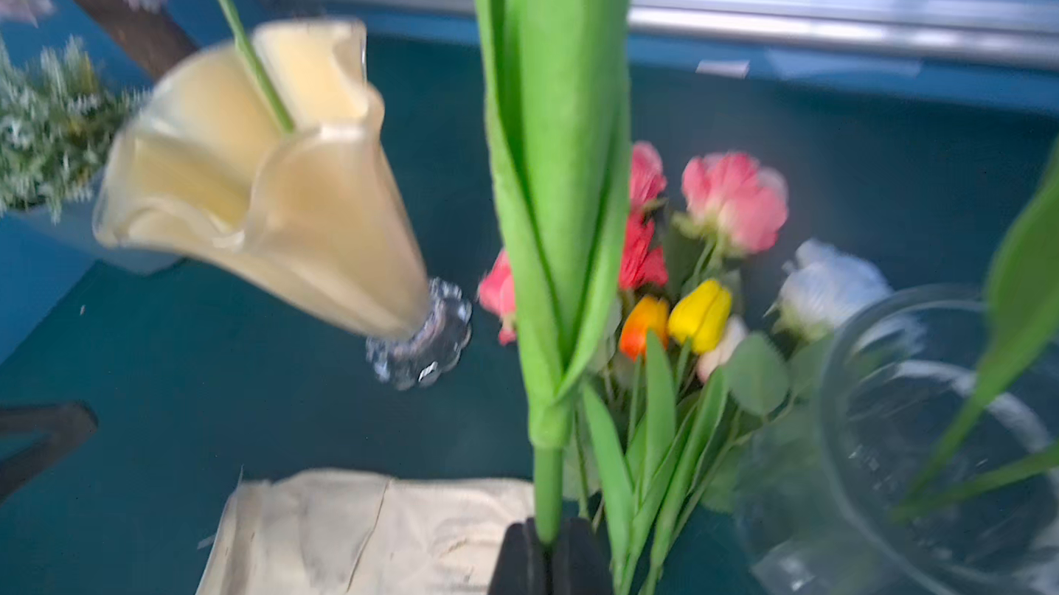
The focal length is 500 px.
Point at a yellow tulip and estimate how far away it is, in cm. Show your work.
Pixel: (701, 312)
Opposite edges: (687, 342), (719, 283)
Size in pixels = sqrt((719 - 687)^2 + (342 - 283)^2) = 67 px
Actual size: about 4.4 cm
Distance from the camera = focal length * actual size / size in pixels = 500 * 4.4 / 67 = 32.8 cm
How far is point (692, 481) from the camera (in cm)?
31.0
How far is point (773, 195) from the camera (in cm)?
37.3
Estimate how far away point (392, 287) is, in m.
0.312
